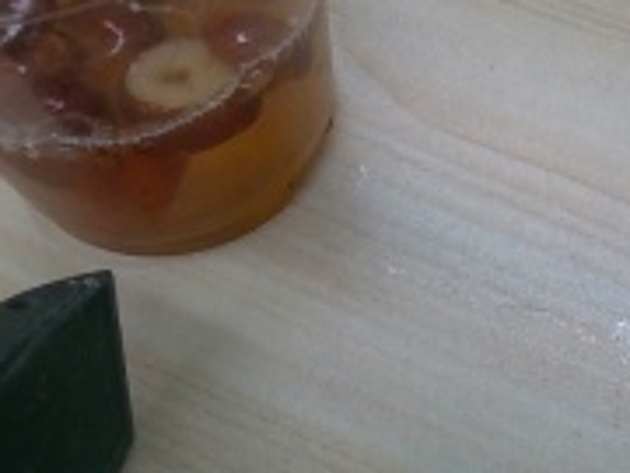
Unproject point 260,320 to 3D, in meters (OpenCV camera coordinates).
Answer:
(-0.007, 0.012, 0.106)

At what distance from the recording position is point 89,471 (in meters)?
0.078

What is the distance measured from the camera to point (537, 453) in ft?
0.303

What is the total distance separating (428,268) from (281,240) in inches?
0.85

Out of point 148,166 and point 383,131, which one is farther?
point 383,131

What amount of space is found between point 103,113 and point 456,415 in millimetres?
56

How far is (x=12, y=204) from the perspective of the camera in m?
0.121

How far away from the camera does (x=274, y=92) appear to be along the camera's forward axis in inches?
3.73

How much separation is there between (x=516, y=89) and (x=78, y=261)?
7.1 centimetres

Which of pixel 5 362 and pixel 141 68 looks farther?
pixel 141 68

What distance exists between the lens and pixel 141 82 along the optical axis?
0.091m

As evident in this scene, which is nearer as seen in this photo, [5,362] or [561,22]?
[5,362]

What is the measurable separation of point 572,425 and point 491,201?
1.36 inches

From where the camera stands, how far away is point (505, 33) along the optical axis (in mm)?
125

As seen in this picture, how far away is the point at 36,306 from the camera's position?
7.7 cm

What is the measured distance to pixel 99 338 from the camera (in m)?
0.080

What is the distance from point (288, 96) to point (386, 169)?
23mm

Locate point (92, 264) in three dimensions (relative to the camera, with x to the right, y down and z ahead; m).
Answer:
(-0.031, 0.004, 0.114)

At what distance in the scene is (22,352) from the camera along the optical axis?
6.9 centimetres

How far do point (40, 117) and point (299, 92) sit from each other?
0.031 metres

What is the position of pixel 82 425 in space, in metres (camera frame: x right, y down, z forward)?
(-0.022, 0.018, 0.077)

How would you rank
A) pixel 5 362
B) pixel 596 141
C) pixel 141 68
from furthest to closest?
pixel 596 141
pixel 141 68
pixel 5 362

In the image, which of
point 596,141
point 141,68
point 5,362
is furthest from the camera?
point 596,141
